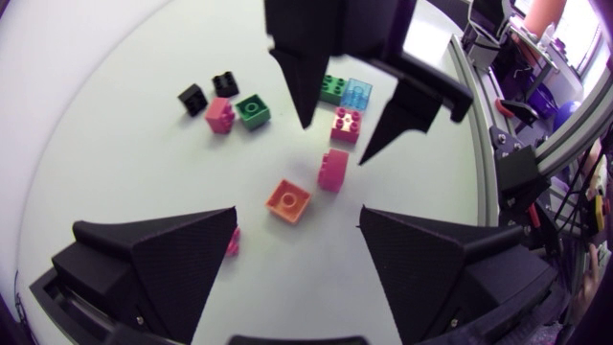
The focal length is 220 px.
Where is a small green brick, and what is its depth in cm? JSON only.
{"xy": [254, 111], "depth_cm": 24.2}
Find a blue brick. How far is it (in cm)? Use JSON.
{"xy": [356, 95], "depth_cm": 25.0}
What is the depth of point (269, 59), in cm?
31.8
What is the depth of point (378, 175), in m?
0.223
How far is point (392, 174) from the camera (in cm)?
22.3
